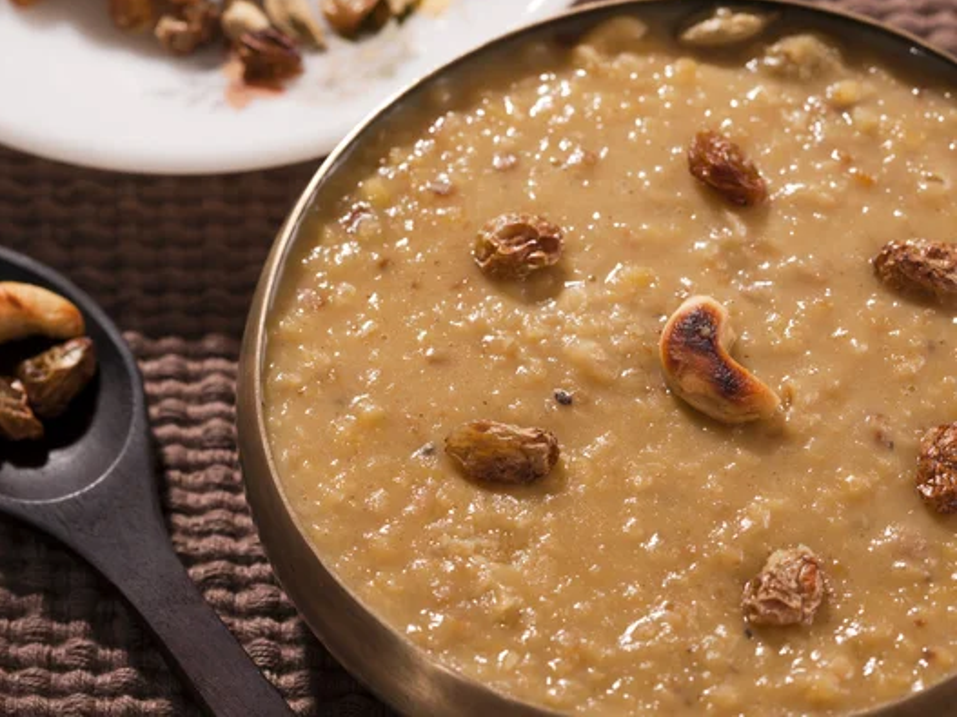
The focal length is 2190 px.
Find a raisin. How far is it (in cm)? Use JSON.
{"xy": [502, 451], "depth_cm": 33.4}
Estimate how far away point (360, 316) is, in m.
0.353
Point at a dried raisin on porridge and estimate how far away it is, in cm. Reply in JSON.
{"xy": [518, 245], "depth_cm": 35.0}
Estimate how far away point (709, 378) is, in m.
0.336
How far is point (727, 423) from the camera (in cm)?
34.1
